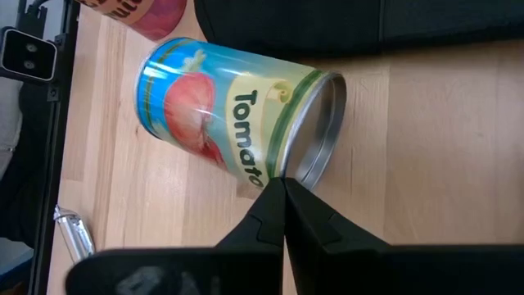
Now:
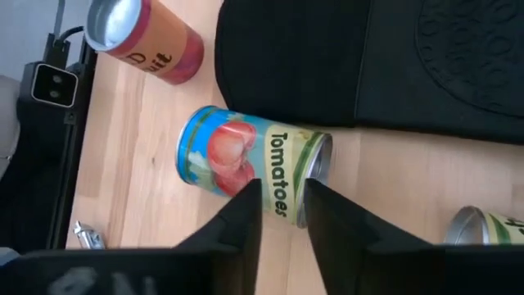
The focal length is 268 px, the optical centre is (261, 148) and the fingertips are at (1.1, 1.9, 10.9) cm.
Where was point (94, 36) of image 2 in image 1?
out of view
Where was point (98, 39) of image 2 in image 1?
out of view
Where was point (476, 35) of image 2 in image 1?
out of view
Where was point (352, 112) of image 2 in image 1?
[376, 31]
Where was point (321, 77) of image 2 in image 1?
out of view
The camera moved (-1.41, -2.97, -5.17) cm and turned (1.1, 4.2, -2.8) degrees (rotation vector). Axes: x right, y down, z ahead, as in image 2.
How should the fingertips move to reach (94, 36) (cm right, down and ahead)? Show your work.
Match in image 1: out of view, so can't triangulate
Depth: about 22.4 cm
Right of the camera: about -14.2 cm
Down from the camera: about -9.5 cm
Offset = (right, down, depth) - fingertips = (-14.2, -9.5, 22.4) - (1.1, 1.9, 10.9) = (-15.3, -11.4, 11.5) cm
Is that point where the fingertips would close? no
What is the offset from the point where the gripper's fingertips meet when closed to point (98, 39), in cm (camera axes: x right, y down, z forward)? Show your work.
Match in image 1: out of view, so can't triangulate
Depth: about 22.4 cm
Right of the camera: about -13.8 cm
Down from the camera: about -9.2 cm
Offset = (right, down, depth) - fingertips = (-13.8, -9.2, 22.4) - (1.1, 1.9, 10.9) = (-14.9, -11.1, 11.5) cm
Is that point where the fingertips would close? no
